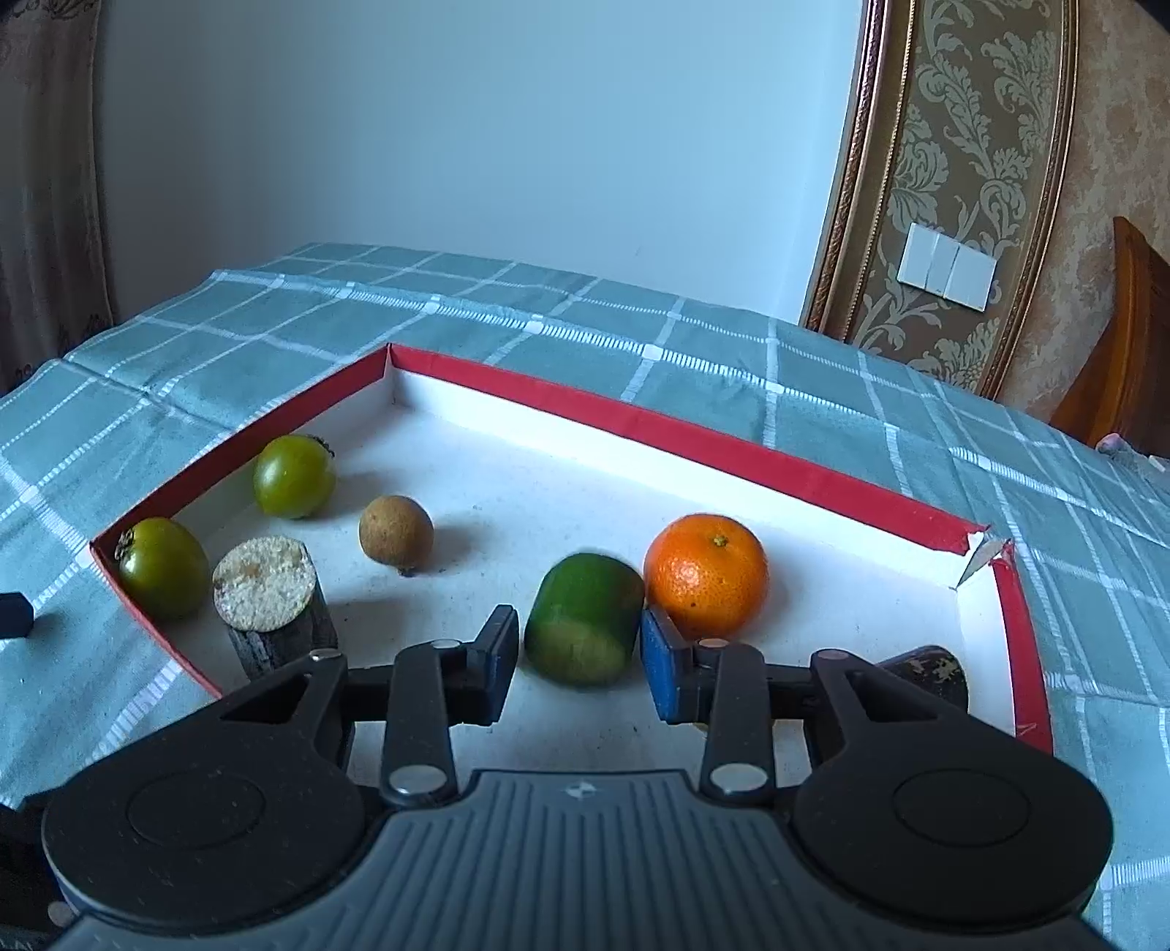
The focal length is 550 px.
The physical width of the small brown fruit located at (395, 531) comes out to 2.8 centimetres.
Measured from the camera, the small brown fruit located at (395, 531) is 17.6 centimetres away.
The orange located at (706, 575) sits 16.6 centimetres from the camera.
